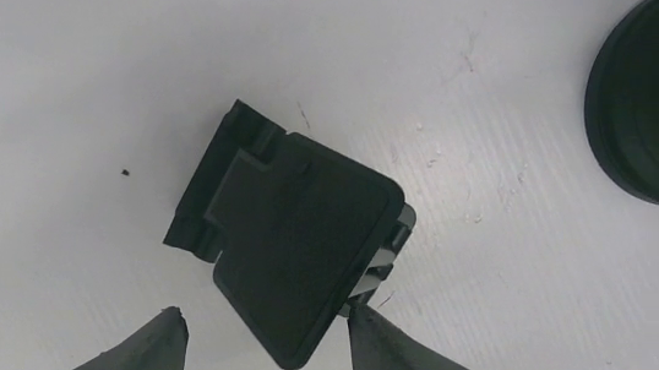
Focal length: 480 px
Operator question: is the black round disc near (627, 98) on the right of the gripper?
yes
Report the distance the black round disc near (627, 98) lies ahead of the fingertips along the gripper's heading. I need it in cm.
12.4
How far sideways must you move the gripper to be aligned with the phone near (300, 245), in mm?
right 11
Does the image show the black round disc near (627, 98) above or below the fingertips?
above
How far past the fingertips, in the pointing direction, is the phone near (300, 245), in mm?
24
